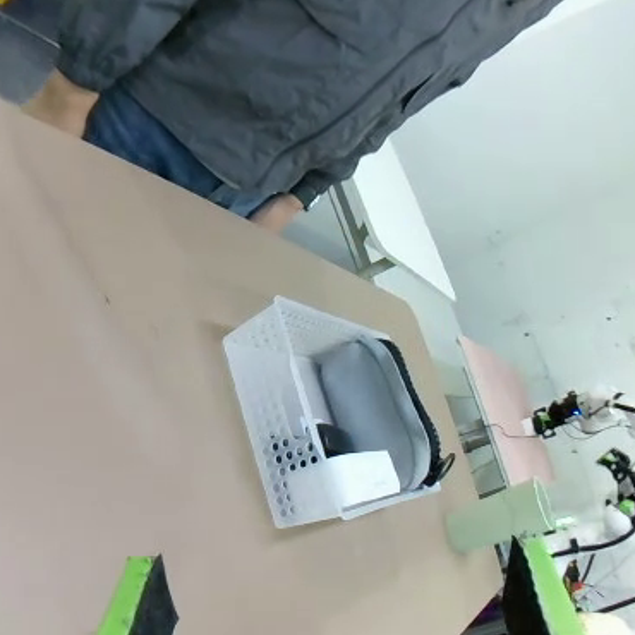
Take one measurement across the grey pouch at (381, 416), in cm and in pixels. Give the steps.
Physical size ≈ 18.5 cm
Edge pixels: (344, 345), (418, 487)
Apparent size = √((418 - 344)² + (487 - 345)²) = 160 px
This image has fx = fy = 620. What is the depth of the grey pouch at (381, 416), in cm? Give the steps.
Depth = focal length · physical size / apparent size = 620 · 18.5 / 160 = 71.7 cm
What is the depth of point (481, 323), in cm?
340.8
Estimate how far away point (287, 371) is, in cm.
55.5
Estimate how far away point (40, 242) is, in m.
0.441
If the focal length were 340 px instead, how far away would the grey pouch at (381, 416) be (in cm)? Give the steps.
Depth = focal length · physical size / apparent size = 340 · 18.5 / 160 = 39.3 cm
